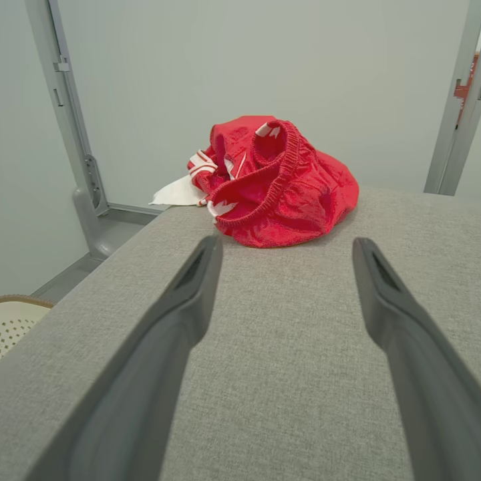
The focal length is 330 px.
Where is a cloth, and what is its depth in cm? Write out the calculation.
Pixel: (278, 191)
Edge pixels: (228, 234), (304, 138)
Apparent size = √((304 - 228)² + (234 - 138)²) = 122 px
Actual size ≈ 13.5 cm
Distance from the camera = focal length · actual size / apparent size = 330 · 13.5 / 122 = 36.5 cm
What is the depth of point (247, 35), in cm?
72.8
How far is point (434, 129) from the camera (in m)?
0.72
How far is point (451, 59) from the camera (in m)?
0.65
